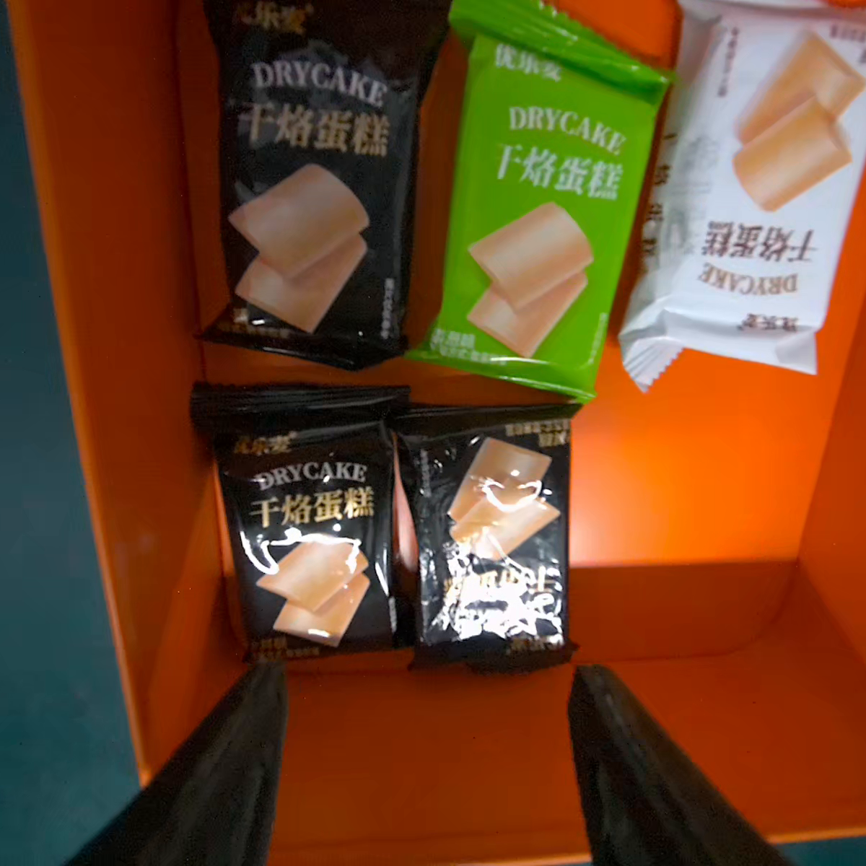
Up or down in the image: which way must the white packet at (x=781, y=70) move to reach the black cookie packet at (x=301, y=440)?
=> Down
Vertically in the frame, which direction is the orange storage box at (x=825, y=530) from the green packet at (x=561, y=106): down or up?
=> Down
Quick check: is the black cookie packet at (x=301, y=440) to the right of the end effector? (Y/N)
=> N
